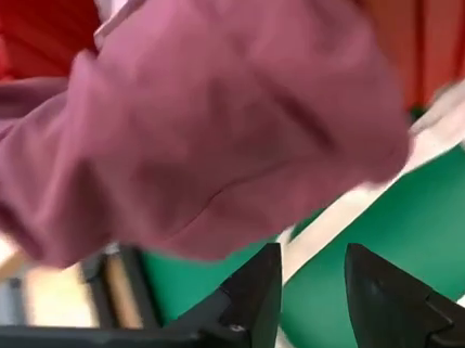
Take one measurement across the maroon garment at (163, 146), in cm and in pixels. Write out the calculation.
Actual size ≈ 10.6 cm
Edges: (109, 34), (218, 258)
Size in pixels = √((218 - 109)² + (258 - 34)²) = 249 px
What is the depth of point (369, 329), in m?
0.08
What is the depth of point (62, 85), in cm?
16.8
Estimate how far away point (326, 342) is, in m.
0.29
